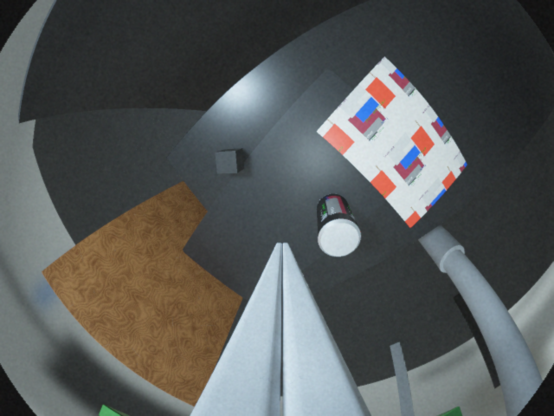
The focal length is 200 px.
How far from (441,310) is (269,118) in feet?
9.337

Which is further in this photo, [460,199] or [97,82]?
[460,199]

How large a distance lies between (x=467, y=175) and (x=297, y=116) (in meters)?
0.417

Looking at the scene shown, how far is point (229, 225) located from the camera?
44.8cm

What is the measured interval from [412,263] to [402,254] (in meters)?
0.180

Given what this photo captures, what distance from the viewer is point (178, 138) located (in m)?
1.347

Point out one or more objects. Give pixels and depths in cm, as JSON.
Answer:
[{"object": "can", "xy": [337, 226], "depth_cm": 27.2}, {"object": "cube", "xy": [229, 160], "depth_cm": 34.4}]

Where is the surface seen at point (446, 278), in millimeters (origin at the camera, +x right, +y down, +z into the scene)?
(1779, 742, 1443)

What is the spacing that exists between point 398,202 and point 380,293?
5.542 ft

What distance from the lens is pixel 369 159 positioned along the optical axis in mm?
340

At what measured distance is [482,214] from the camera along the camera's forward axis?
44.39 inches

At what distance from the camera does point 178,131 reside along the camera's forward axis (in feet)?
4.347

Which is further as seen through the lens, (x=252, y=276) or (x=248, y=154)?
(x=252, y=276)

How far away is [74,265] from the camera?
0.933 feet

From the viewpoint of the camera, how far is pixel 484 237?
1.195 m

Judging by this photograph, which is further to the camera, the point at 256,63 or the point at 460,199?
the point at 256,63

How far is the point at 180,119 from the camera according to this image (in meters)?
1.285

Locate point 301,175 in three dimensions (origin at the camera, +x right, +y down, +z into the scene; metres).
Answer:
(0.048, -0.063, 0.376)
